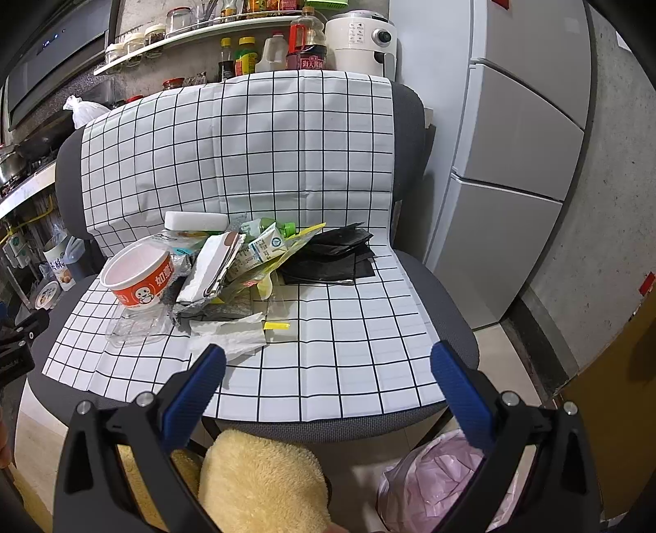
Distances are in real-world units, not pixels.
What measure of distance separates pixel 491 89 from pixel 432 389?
532 mm

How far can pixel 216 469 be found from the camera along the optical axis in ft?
0.664

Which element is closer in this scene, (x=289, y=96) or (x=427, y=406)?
(x=427, y=406)

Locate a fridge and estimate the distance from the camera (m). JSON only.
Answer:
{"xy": [513, 164], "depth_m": 0.424}

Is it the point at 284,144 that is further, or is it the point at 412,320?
the point at 284,144

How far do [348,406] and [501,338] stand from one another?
94.7 cm

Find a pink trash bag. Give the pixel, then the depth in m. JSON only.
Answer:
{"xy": [435, 480], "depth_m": 0.331}

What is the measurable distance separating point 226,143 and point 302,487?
0.533 metres

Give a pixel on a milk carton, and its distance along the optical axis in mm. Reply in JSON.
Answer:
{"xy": [263, 250], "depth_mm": 365}

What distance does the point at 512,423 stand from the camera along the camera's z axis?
0.167ft

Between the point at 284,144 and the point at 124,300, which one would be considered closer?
the point at 124,300

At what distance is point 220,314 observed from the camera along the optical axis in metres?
0.312

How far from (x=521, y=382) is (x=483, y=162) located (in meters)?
0.834

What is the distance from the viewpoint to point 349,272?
42.3 cm

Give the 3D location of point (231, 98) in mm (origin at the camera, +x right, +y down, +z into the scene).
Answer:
(-171, -319, 347)

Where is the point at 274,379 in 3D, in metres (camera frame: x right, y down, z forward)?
(-0.062, 0.121, 0.277)

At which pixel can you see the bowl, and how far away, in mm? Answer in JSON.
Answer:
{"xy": [140, 279], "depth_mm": 287}

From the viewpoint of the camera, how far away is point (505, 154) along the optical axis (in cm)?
40.6

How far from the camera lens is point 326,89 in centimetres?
37.5

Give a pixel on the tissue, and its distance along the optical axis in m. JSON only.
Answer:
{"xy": [230, 336], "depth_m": 0.286}

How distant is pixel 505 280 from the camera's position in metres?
0.709

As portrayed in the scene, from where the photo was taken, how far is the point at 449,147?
46.5 cm

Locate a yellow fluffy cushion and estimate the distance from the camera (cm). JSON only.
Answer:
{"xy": [258, 484], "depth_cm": 19.9}
